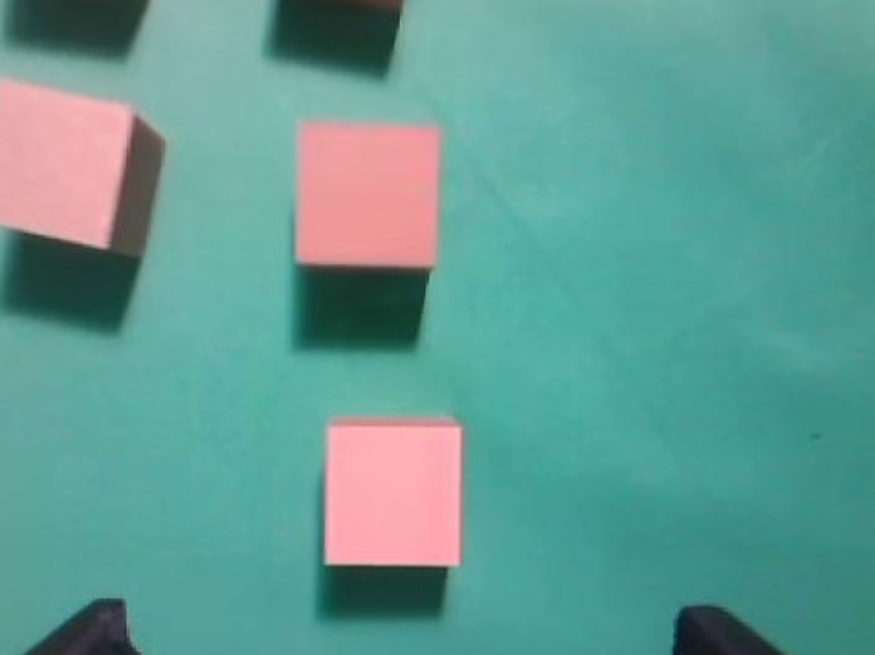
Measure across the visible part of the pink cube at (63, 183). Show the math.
True span ≈ 3.0 cm
Opposite edges: (52, 238), (83, 96)
Span in pixels = √((83 − 52)² + (238 − 96)²) = 145 px
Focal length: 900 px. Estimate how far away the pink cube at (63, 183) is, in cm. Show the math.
Depth = focal length × true span / span in pixels = 900 × 3.0 / 145 = 18.6 cm
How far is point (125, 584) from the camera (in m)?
0.217
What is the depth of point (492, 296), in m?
0.218
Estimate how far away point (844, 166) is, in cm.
21.9
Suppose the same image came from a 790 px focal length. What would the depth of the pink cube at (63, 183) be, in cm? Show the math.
Depth = focal length × true span / span in pixels = 790 × 3.0 / 145 = 16.3 cm
